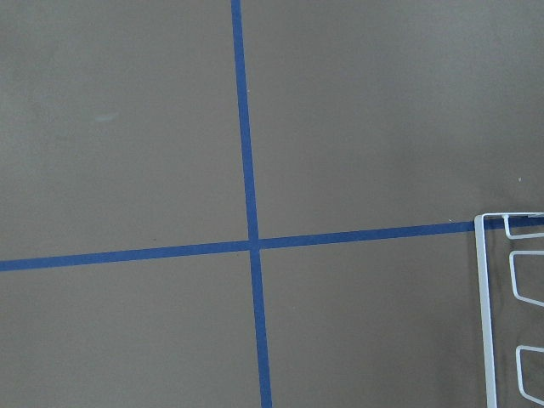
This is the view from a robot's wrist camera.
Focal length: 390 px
Input: Let me know the depth of the point at (250, 228). In cm, please.
Output: 39.3 centimetres.
Input: Depth of the point at (502, 236) from the viewer (cm)?
Output: 39.3 centimetres.
Input: The point at (77, 344) — depth (cm)?
Output: 37.7 centimetres.
Input: What's the depth of the point at (348, 48) in this frame (cm)?
Output: 41.9 centimetres.
